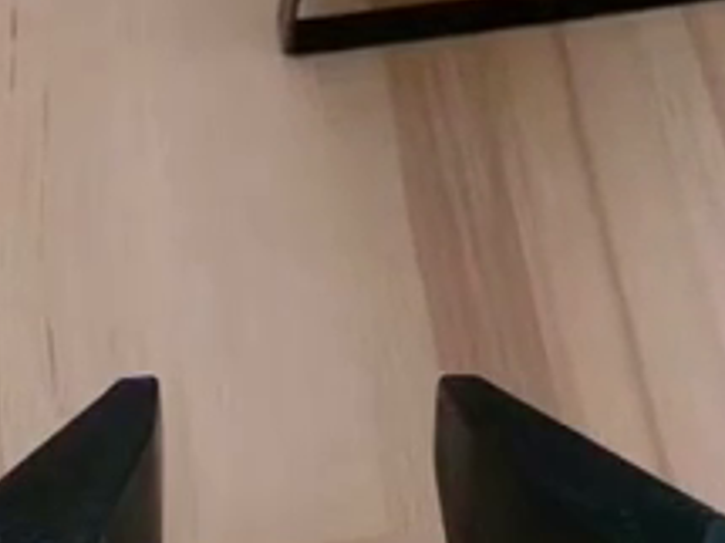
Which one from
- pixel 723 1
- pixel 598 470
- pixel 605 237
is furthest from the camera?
pixel 723 1

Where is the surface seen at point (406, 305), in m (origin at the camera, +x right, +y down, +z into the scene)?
(0.010, 0.009, 0.289)

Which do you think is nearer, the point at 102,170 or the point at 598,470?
the point at 598,470

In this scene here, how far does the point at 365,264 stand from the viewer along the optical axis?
11.42 inches

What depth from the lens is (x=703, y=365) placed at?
29.4 centimetres

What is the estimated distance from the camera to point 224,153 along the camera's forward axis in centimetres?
29.4

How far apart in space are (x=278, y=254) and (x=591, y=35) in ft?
0.364

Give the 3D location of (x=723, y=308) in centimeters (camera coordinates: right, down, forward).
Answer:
(9.2, 0.9, 30.0)

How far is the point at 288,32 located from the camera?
298 mm

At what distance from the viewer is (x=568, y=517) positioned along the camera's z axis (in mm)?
79

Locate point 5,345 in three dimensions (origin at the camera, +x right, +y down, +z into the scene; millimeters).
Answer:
(-92, 19, 272)

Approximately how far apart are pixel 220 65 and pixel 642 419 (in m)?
0.145

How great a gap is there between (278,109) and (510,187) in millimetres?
66

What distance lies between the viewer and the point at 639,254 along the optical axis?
0.987 feet

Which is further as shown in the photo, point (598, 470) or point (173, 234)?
point (173, 234)

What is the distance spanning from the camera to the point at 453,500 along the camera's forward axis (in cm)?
10.4

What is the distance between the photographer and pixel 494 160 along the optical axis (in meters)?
0.303

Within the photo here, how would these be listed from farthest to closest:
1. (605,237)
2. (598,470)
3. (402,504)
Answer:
1. (605,237)
2. (402,504)
3. (598,470)

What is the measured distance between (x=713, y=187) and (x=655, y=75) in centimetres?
3.5

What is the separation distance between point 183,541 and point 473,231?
4.33 inches

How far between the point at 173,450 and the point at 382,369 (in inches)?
2.24

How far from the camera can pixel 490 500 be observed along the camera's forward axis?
0.093m
